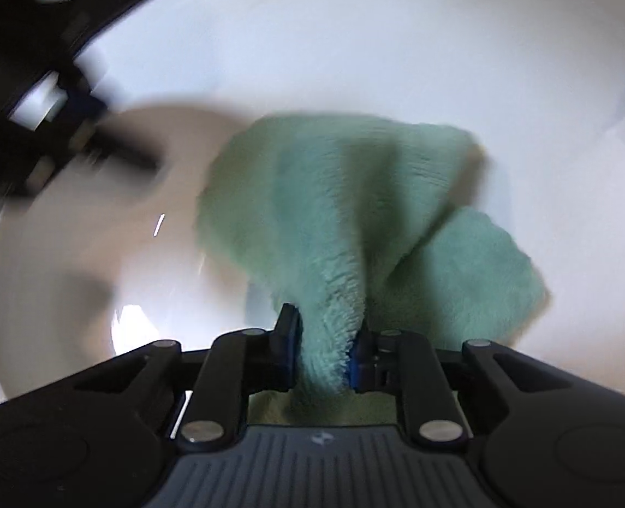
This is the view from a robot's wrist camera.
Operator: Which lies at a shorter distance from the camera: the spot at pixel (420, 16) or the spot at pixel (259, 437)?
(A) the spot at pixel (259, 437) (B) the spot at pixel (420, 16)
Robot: (A) the spot at pixel (259, 437)
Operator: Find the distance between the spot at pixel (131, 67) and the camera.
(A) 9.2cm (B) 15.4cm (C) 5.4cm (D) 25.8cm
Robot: (D) 25.8cm
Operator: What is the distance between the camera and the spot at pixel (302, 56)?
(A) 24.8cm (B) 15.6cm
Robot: (A) 24.8cm
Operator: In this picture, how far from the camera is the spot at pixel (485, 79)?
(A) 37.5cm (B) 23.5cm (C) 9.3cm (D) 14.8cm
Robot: (B) 23.5cm
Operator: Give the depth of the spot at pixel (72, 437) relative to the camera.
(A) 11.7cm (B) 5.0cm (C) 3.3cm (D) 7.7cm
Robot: (B) 5.0cm
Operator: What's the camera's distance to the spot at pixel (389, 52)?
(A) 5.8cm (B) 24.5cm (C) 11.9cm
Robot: (B) 24.5cm
